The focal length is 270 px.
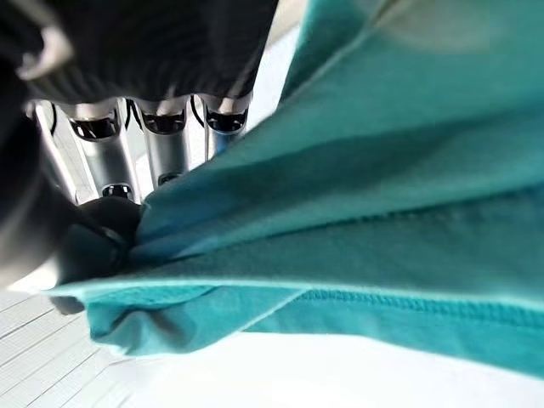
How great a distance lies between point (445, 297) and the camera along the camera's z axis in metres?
0.092

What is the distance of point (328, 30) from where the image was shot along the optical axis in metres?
0.106

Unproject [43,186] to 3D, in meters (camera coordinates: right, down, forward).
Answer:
(-0.057, -0.008, 0.072)

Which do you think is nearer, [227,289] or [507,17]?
[507,17]

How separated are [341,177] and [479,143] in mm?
48

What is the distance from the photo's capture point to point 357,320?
0.509ft

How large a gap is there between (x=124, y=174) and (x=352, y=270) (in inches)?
4.26

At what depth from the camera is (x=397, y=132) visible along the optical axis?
0.326ft

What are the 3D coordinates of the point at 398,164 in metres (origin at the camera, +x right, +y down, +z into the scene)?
(0.051, -0.019, 0.098)

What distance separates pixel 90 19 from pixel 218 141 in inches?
2.71

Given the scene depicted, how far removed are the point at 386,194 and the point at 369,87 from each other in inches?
1.50

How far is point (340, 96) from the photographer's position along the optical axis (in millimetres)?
96

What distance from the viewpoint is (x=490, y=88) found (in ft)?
0.292

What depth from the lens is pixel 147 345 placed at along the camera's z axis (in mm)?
108

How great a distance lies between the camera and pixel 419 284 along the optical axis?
0.092 meters

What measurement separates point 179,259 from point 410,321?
0.432 feet

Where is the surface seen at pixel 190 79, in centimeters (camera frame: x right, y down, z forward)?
(-1.6, -3.3, 6.4)

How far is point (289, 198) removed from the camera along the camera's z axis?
103 mm

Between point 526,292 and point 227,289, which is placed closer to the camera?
point 526,292

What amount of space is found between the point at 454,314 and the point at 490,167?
0.086 m
